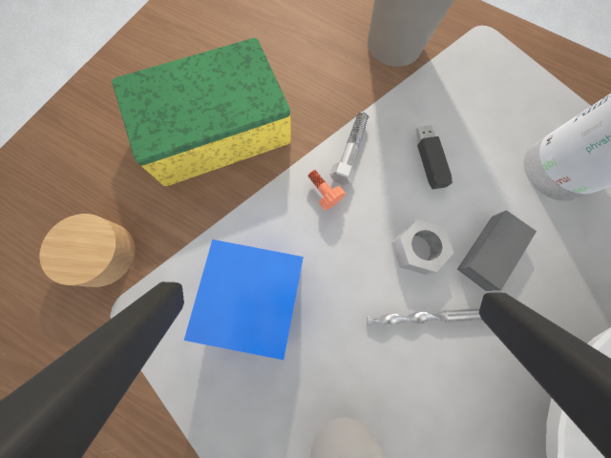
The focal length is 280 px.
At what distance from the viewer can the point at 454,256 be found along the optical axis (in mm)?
201

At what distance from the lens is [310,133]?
0.731 feet

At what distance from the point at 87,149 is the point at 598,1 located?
1.866 m

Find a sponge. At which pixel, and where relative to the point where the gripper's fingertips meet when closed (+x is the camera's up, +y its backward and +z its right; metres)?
(203, 112), offset (0.098, -0.092, -0.074)

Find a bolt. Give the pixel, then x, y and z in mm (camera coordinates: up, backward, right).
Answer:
(327, 193), at (25, -190, 15)

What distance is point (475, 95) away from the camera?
238mm

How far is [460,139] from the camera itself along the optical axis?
0.742 ft

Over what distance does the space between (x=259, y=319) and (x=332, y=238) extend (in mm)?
81

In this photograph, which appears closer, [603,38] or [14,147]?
[14,147]

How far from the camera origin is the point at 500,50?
252mm

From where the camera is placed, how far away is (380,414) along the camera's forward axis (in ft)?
0.568

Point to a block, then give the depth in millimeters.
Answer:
[496,251], 187 millimeters

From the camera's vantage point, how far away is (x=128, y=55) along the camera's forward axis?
236 millimetres

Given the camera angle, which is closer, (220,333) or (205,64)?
(220,333)

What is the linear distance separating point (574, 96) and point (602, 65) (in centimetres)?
5.1

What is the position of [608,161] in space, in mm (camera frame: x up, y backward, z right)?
(41, -169, 186)

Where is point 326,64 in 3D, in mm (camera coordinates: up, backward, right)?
(144, -241, 19)

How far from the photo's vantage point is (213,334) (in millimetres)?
144

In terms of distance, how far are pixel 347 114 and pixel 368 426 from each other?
0.224 meters

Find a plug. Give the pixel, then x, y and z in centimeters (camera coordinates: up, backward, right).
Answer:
[433,157], at (5.4, -20.9, 9.7)

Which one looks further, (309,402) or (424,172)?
(424,172)

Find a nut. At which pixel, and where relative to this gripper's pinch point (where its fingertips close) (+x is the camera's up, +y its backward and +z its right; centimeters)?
(433, 241), offset (1.3, -10.8, 8.2)
